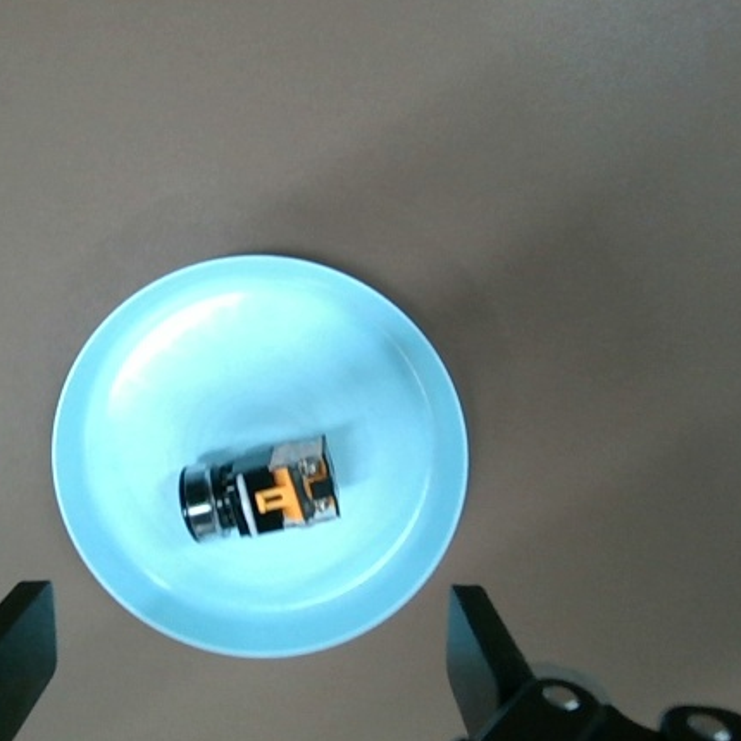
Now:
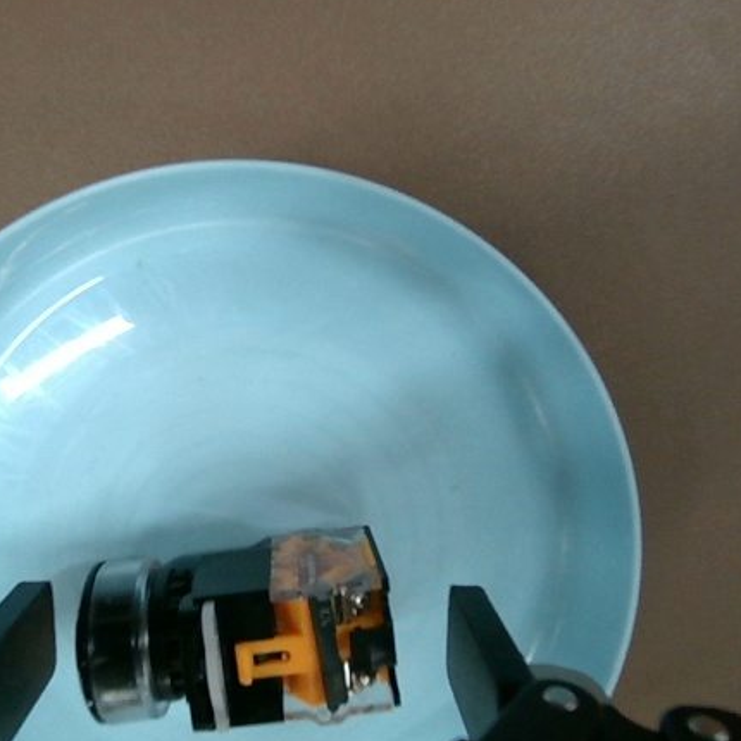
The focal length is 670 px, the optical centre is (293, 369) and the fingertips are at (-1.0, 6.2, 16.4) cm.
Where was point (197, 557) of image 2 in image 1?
[234, 458]
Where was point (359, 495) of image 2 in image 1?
[318, 419]
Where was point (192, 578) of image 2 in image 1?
[232, 466]
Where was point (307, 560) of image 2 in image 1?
[291, 453]
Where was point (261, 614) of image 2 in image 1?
[265, 477]
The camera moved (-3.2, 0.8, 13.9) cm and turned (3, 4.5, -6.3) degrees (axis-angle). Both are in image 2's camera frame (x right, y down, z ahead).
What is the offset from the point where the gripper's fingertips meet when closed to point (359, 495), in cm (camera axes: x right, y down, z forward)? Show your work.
In image 1: (318, 419)
Lens distortion: small
Without the rotation = (318, 419) rotated by (-3, -4.5, 6.3) degrees = (258, 454)
Parallax in x = 258 - 359 = -101 px
Pixels from centre = 258 - 293 = -35 px
Depth = (focal length * move right - pixels from centre * move ahead) / parallax = (670 * (-3.2) - (-35) * 13.9) / (-101) = (-2144 - (-486.5)) / (-101) = -1657.5 / (-101) = 16.4 cm
Right of the camera = (x - centre x) * depth / focal length = (359 - 293) * 16.4 / 670 = 1.6 cm
Down from the camera = (y - centre y) * depth / focal length = (495 - 369) * 16.4 / 670 = 3.1 cm
Offset = (right, down, depth) - fingertips = (1.6, 3.1, 16.4) - (-1.0, 6.2, 16.4) = (2.6, -3.1, 0.0) cm
Would the fingertips close on that exact spot? no
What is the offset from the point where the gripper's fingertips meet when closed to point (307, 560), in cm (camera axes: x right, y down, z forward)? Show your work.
In image 1: (291, 453)
Lens distortion: small
Without the rotation = (291, 453) rotated by (-3, -4.5, 6.3) degrees = (227, 486)
Parallax in x = 227 - 307 = -80 px
Pixels from centre = 227 - 293 = -66 px
Depth = (focal length * move right - pixels from centre * move ahead) / parallax = (670 * (-3.2) - (-66) * 13.9) / (-80) = (-2144 - (-917.4)) / (-80) = -1226.6 / (-80) = 15.3 cm
Right of the camera = (x - centre x) * depth / focal length = (307 - 293) * 15.3 / 670 = 0.3 cm
Down from the camera = (y - centre y) * depth / focal length = (560 - 369) * 15.3 / 670 = 4.4 cm
Offset = (right, down, depth) - fingertips = (0.3, 4.4, 15.3) - (-1.0, 6.2, 16.4) = (1.3, -1.8, -1.1) cm
Would the fingertips close on that exact spot? no
